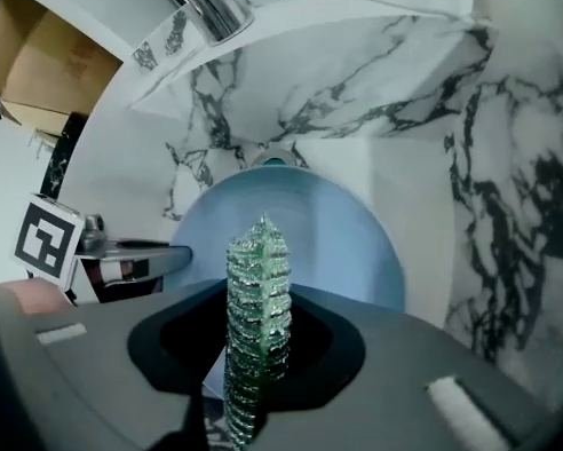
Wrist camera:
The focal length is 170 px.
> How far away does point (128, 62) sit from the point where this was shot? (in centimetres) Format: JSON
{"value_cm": 11.9}
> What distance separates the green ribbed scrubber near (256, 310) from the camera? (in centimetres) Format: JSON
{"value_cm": 7.5}
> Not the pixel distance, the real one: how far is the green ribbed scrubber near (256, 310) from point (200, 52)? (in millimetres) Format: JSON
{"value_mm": 203}
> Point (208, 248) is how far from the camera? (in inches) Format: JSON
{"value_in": 7.9}
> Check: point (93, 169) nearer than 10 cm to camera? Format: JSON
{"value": false}
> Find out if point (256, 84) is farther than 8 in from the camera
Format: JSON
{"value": false}
